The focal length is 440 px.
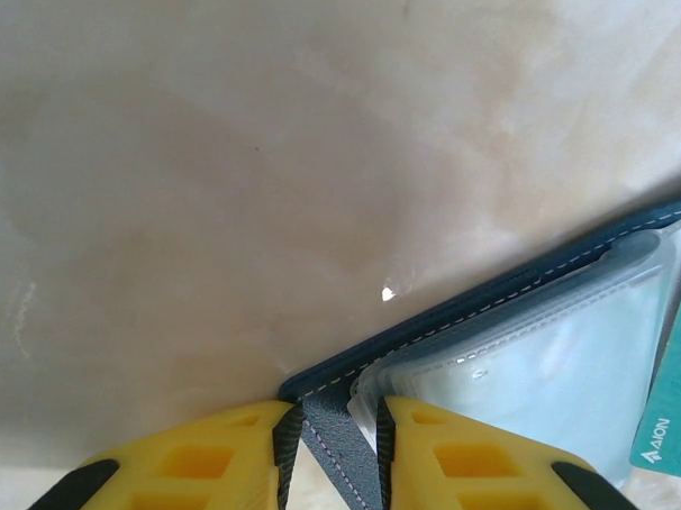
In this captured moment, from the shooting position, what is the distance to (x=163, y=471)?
0.066m

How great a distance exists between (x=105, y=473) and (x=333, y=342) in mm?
42

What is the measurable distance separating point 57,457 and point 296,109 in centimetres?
7.5

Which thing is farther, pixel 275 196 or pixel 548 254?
pixel 548 254

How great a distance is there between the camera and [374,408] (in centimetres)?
9.2

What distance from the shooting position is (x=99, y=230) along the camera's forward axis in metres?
0.061

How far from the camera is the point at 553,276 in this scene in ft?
0.301

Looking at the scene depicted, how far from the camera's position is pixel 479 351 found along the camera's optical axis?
8.6cm

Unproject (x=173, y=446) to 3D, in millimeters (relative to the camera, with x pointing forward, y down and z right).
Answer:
(70, 31, -27)

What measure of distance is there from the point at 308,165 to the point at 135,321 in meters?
0.037

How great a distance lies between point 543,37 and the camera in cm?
6.7

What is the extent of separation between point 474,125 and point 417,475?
5.4 centimetres

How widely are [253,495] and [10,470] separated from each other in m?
0.048

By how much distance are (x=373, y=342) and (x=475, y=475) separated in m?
0.029

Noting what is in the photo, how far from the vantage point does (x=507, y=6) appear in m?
0.063

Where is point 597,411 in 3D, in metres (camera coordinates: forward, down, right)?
(0.110, 0.039, 0.064)

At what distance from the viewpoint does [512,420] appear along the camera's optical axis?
0.101 meters

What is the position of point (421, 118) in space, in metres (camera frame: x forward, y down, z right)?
(0.067, -0.021, 0.012)

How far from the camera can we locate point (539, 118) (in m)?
0.074

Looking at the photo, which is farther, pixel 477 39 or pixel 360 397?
pixel 360 397

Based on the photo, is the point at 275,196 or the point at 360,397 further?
the point at 360,397
